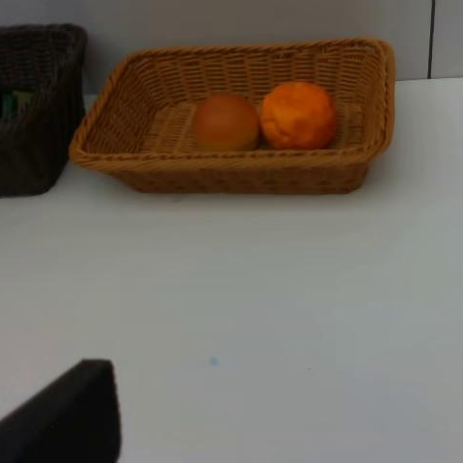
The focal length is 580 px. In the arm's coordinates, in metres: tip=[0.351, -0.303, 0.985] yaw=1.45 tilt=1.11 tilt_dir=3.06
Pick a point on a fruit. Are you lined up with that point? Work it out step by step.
Fruit: pixel (299, 115)
Spot straight below the gripper: below the picture
Error right in the picture: about -0.024 m
Error up in the picture: about 0.380 m
Picture right, in the arm's axes = (cos(yaw), sin(yaw)) = (cos(1.45), sin(1.45)) = (0.121, 0.993)
Picture up, in the arm's axes = (-sin(yaw), cos(yaw)) = (-0.993, 0.121)
Move = error right * picture right + error up * picture up = -0.024 * (0.121, 0.993) + 0.380 * (-0.993, 0.121) = (-0.380, 0.022) m
New position = tip + move = (0.351, -0.303) + (-0.380, 0.022) = (-0.029, -0.281) m
Length of the move = sqrt((-0.380)^2 + 0.022^2) = 0.381 m
Lined up (within 0.02 m)? 0.381 >= 0.02, so no
